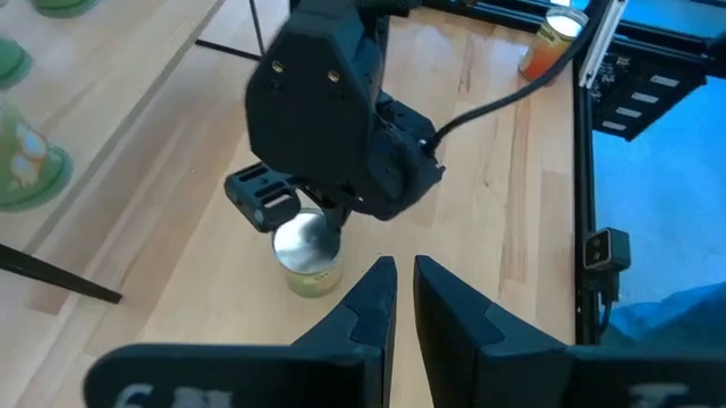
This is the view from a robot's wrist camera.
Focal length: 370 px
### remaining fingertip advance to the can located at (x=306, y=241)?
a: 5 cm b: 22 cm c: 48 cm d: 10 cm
b

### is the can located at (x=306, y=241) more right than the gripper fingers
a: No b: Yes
a

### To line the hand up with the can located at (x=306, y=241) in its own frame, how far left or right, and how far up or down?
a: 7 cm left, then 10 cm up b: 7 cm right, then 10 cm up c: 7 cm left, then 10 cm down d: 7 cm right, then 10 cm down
c

